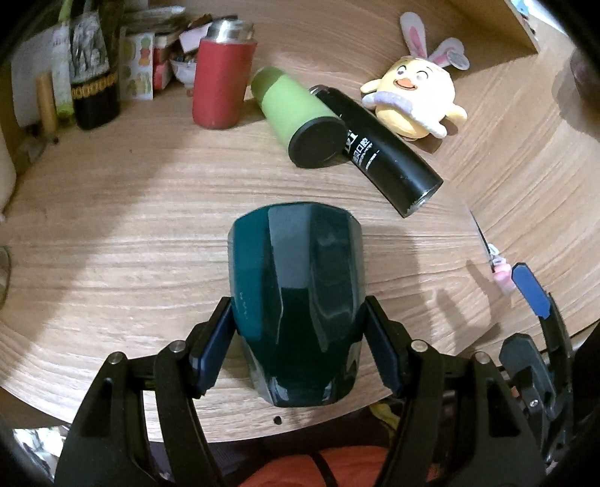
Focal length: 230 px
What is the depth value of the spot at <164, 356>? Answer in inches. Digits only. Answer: 2.5
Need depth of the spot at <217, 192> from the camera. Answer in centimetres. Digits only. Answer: 18.5
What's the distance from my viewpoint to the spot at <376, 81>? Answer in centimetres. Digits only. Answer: 38.2
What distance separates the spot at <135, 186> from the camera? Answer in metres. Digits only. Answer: 0.160
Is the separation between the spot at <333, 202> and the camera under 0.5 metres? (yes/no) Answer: Yes.
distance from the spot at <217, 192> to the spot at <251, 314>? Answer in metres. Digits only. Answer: 0.130
